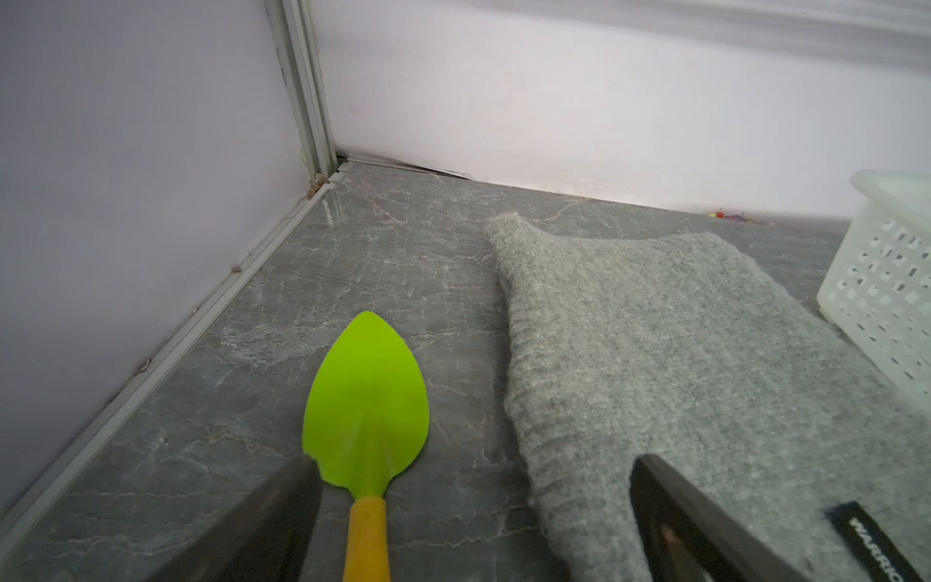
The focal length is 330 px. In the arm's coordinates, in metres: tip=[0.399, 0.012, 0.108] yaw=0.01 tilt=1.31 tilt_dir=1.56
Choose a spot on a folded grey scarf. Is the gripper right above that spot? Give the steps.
Folded grey scarf: at (681, 353)
Where the gripper would land: (451, 553)
Error right in the picture ~ 0.134 m
Error up in the picture ~ 0.084 m
Picture right, in the arm's axes = (cos(yaw), sin(yaw)) = (cos(0.01), sin(0.01)) = (1.000, 0.010)
Picture up, in the arm's axes = (-sin(yaw), cos(yaw)) = (-0.010, 1.000)
Move = error right * picture right + error up * picture up = 0.134 * (1.000, 0.010) + 0.084 * (-0.010, 1.000) = (0.133, 0.085) m
Goal = tip + move = (0.399, 0.012) + (0.133, 0.085) = (0.532, 0.097) m
Length of the move = sqrt(0.133**2 + 0.085**2) = 0.158 m
Lined up (within 0.02 m)? 0.158 >= 0.02, so no
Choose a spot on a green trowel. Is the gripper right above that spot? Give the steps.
Green trowel: at (368, 404)
Where the gripper would land: (451, 553)
Error right in the picture ~ -0.054 m
Error up in the picture ~ 0.069 m
Picture right, in the arm's axes = (cos(yaw), sin(yaw)) = (cos(0.01), sin(0.01)) = (1.000, 0.010)
Picture up, in the arm's axes = (-sin(yaw), cos(yaw)) = (-0.010, 1.000)
Move = error right * picture right + error up * picture up = -0.054 * (1.000, 0.010) + 0.069 * (-0.010, 1.000) = (-0.055, 0.068) m
Goal = tip + move = (0.399, 0.012) + (-0.055, 0.068) = (0.344, 0.080) m
Length of the move = sqrt((-0.055)**2 + 0.068**2) = 0.087 m
Lined up (within 0.02 m)? 0.087 >= 0.02, so no
